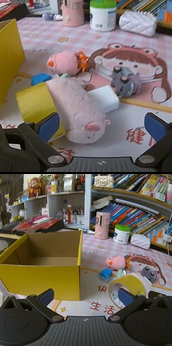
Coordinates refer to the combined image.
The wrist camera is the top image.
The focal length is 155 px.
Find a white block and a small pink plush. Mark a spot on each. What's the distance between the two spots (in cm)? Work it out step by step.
White block: at (104, 98), depth ≈ 25.7 cm
Small pink plush: at (63, 64), depth ≈ 31.2 cm
Gap in the image plane ≈ 10.4 cm
Depth gap = 31.2 − 25.7 = 5.5 cm
Straight-line distance = √(gap in the image plane² + depth gap²) = √(10.4² + 5.5²) = 11.8 cm
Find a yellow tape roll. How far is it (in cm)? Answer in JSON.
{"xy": [34, 104], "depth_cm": 17.2}
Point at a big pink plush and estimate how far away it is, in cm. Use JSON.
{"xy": [77, 108], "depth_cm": 18.8}
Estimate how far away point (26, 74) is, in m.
0.344
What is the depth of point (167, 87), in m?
0.313
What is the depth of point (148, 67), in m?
0.367
